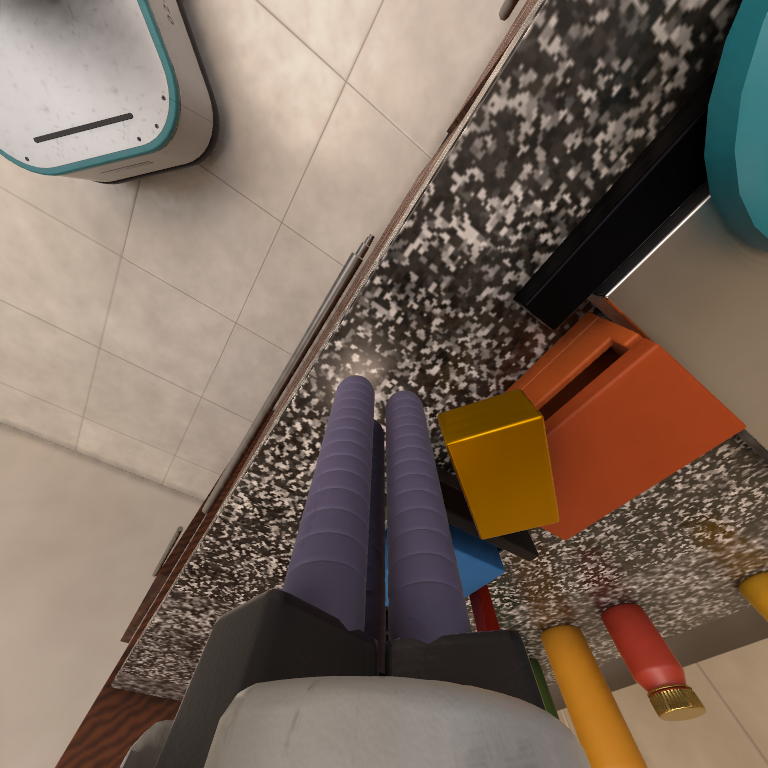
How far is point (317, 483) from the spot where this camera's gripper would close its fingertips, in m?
0.068

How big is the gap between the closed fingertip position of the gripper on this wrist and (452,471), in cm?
17.7

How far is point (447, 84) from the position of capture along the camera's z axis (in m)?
0.828

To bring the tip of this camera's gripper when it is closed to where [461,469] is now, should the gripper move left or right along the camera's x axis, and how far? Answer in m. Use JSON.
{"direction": "right", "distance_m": 0.045}

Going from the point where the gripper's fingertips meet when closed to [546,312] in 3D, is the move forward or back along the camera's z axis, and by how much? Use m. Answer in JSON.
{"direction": "forward", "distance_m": 0.049}

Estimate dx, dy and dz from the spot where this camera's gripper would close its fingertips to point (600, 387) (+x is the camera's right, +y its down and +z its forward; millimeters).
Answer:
(131, -7, 33)

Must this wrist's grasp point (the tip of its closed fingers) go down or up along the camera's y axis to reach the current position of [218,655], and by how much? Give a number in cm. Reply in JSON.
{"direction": "down", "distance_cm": 3.0}

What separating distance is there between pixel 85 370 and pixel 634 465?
70.75 inches

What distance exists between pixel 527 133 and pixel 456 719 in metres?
0.227

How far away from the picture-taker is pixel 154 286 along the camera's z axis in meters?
1.092

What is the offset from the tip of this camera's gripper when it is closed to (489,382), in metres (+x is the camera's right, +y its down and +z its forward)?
(0.089, -0.010, 0.096)

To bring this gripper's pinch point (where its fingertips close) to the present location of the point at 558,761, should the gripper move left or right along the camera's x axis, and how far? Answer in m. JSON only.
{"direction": "right", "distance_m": 0.023}

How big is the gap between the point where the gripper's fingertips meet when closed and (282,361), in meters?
1.184

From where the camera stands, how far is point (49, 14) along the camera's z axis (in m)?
0.587

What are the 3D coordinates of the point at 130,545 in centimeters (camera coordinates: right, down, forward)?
(-114.8, 73.1, 133.2)

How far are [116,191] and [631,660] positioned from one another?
1.624 meters

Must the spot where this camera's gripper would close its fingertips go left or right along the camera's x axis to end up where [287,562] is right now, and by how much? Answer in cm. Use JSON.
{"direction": "left", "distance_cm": 11.3}

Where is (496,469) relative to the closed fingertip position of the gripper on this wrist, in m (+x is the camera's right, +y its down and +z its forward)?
(0.064, 0.036, 0.016)

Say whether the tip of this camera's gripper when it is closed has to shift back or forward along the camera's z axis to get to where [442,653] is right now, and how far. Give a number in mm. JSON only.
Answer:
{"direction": "back", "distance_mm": 89}

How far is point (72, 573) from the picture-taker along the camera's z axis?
1.168 meters
